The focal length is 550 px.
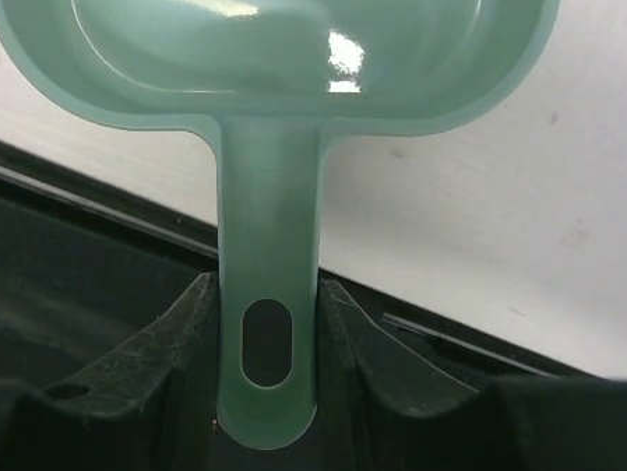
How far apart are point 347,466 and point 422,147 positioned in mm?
147

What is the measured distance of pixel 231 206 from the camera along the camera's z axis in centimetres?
13.2

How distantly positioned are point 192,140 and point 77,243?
64 millimetres

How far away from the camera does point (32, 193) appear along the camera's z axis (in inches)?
7.85

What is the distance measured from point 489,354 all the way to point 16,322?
0.694 feet

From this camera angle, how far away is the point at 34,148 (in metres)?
0.19

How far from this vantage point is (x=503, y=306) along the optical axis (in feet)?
0.80

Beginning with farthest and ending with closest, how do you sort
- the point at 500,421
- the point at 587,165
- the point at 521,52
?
the point at 587,165 > the point at 521,52 > the point at 500,421

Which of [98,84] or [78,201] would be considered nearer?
[98,84]

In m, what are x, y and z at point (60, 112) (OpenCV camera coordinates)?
(-0.088, -0.043, 0.184)

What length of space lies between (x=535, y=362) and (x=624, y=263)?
0.06m

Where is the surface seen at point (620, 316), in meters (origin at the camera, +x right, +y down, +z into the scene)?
(0.137, 0.036, 0.254)

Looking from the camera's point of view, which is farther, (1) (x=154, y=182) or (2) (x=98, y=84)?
(1) (x=154, y=182)

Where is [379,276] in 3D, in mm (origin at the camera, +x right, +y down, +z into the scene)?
(27, 17, 231)

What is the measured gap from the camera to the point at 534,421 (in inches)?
1.34

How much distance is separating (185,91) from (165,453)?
0.348ft

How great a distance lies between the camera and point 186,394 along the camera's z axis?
0.266 ft

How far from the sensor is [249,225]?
133 mm

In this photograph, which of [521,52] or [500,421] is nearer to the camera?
[500,421]

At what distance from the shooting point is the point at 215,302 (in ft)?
0.41

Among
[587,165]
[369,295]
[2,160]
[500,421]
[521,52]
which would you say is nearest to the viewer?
[500,421]

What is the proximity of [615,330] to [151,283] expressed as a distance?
8.18 inches

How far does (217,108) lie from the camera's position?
0.437 feet
